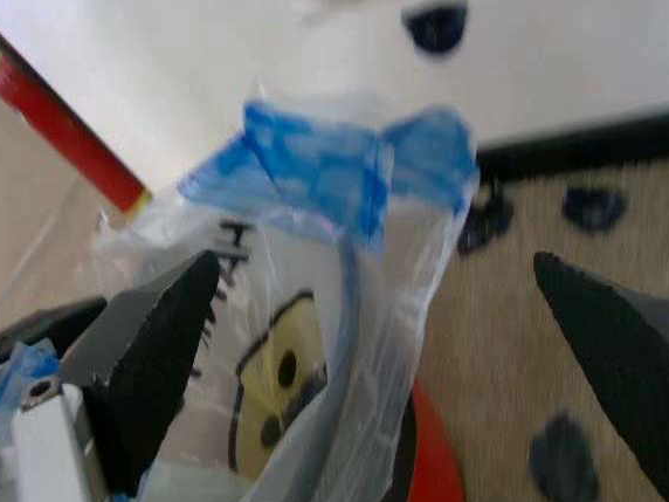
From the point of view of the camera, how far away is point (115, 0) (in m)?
0.535

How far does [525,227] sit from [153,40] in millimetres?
547

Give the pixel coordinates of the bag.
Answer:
[316, 324]

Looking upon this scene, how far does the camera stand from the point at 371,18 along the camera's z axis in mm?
408

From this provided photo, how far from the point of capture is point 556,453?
1.070ft

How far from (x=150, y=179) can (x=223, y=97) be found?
387 mm

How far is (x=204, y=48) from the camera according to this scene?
20.92 inches

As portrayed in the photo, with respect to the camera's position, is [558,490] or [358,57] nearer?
[558,490]

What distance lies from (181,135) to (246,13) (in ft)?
0.975

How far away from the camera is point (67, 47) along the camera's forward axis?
25.65 inches

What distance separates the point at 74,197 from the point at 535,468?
2051mm

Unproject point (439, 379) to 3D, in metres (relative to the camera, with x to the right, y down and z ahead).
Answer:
(0.115, 0.106, 0.415)

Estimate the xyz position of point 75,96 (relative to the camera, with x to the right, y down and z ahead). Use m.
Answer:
(-0.519, -0.232, 0.753)

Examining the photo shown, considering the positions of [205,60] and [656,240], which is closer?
[656,240]

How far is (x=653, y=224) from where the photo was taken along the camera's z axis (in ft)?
1.191

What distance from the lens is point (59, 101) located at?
811mm

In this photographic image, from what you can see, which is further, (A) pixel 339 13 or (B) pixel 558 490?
(A) pixel 339 13

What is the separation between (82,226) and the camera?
1483 millimetres
